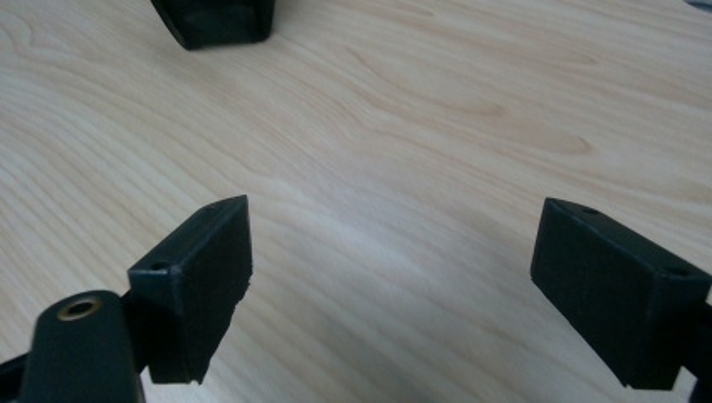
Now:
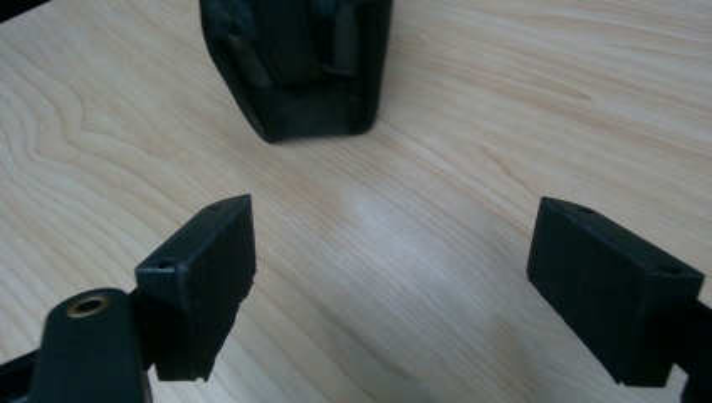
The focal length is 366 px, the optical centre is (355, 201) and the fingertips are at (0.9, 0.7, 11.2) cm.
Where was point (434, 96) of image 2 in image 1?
[317, 14]
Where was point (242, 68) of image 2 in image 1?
out of view
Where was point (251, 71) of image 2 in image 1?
out of view
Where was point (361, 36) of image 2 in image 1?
out of view
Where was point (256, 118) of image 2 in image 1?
[175, 28]
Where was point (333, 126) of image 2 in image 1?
[238, 35]
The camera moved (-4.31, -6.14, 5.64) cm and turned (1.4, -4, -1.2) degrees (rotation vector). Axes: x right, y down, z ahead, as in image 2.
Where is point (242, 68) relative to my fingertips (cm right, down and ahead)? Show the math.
In image 1: out of view, so can't triangulate
Depth by eye ~ 14.2 cm
Right of the camera = (x - centre x) * depth / focal length = (242 - 355) * 14.2 / 366 = -4.4 cm
Down from the camera = (y - centre y) * depth / focal length = (68 - 201) * 14.2 / 366 = -5.2 cm
Offset = (right, down, depth) - fingertips = (-4.4, -5.2, 14.2) - (0.9, 0.7, 11.2) = (-5.3, -5.9, 3.0) cm
Between the fingers? no
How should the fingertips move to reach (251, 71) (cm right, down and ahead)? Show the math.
In image 1: out of view, so can't triangulate
Depth by eye ~ 14.4 cm
Right of the camera = (x - centre x) * depth / focal length = (251 - 355) * 14.4 / 366 = -4.1 cm
Down from the camera = (y - centre y) * depth / focal length = (71 - 201) * 14.4 / 366 = -5.1 cm
Offset = (right, down, depth) - fingertips = (-4.1, -5.1, 14.4) - (0.9, 0.7, 11.2) = (-5.0, -5.8, 3.2) cm
Between the fingers? no
